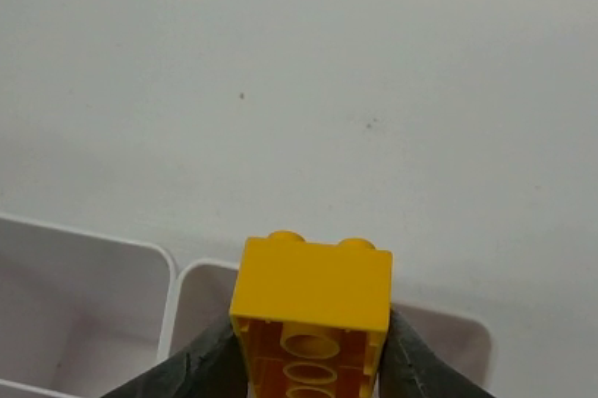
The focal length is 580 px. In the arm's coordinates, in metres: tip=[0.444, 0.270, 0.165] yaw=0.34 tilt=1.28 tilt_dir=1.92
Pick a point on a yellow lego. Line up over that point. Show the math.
Yellow lego: at (311, 329)
Spot straight below the gripper: (312, 324)
Offset right in the picture ≈ 0.001 m
Offset up in the picture ≈ -0.008 m
Picture right, in the arm's axes = (cos(yaw), sin(yaw)) = (cos(0.34), sin(0.34)) = (0.943, 0.333)
Picture up, in the arm's axes = (-sin(yaw), cos(yaw)) = (-0.333, 0.943)
Move = offset right · picture right + offset up · picture up = 0.001 · (0.943, 0.333) + (-0.008) · (-0.333, 0.943) = (0.004, -0.007) m
New position = tip + move = (0.444, 0.270) + (0.004, -0.007) = (0.448, 0.263) m
Distance to move = √(0.004² + (-0.007)²) = 0.008 m
Lined up before moving (within 0.02 m)? 0.008 < 0.02, so yes
